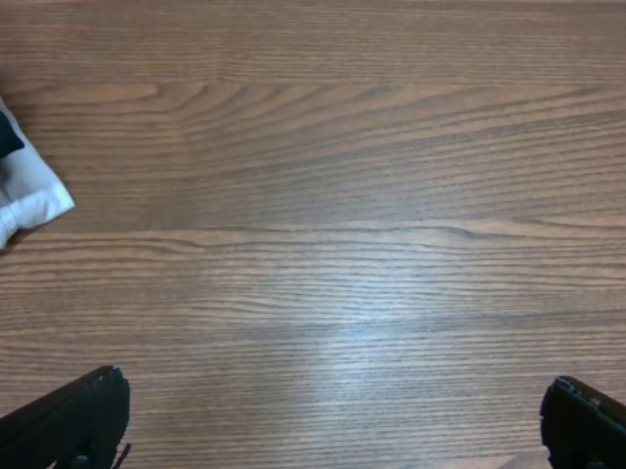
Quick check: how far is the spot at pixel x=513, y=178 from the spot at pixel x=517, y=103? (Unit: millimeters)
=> 72 mm
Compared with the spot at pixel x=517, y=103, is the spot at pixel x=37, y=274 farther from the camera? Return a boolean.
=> false
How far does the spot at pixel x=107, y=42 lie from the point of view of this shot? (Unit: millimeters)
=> 364 mm
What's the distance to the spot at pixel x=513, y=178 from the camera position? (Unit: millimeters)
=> 337 mm
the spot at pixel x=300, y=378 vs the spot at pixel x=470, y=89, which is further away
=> the spot at pixel x=470, y=89
